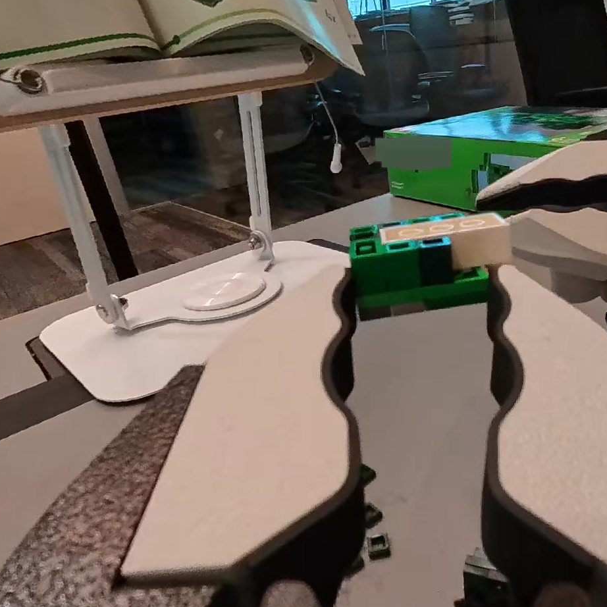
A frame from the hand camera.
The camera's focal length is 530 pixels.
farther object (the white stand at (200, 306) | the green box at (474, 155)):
the green box
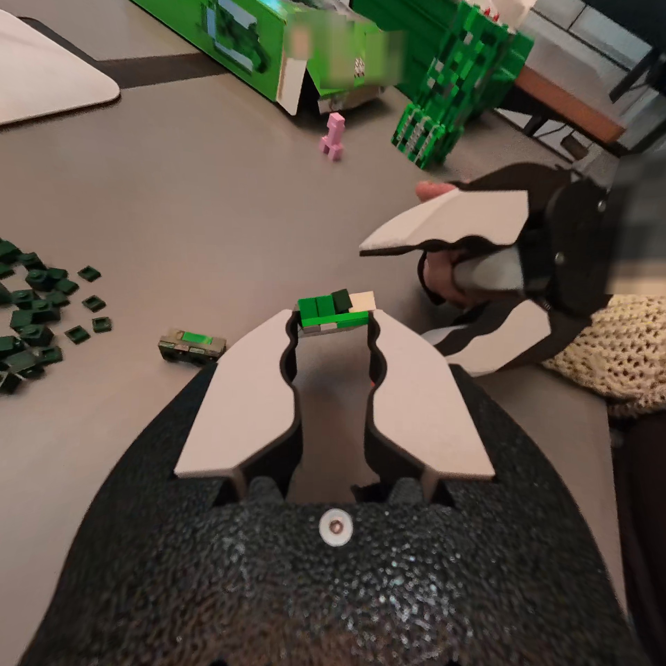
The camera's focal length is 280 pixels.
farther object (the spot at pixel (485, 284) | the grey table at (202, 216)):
the grey table at (202, 216)
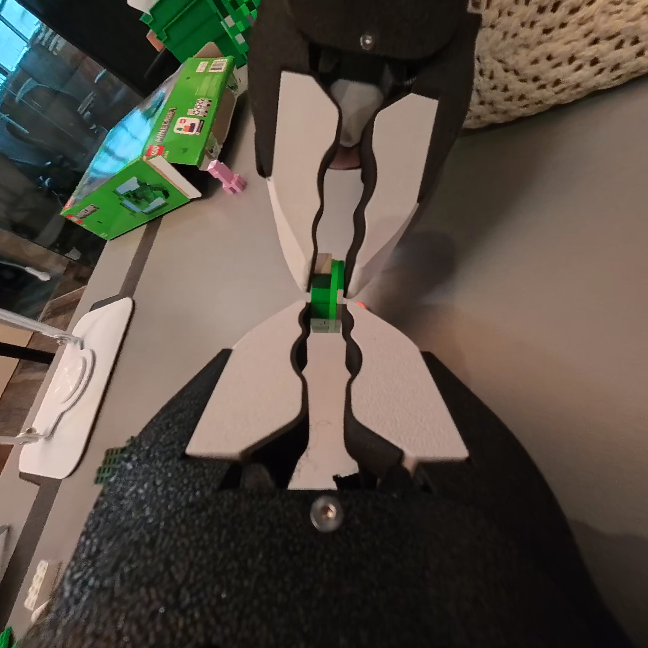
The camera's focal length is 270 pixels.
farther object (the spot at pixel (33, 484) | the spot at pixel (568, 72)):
the spot at pixel (33, 484)
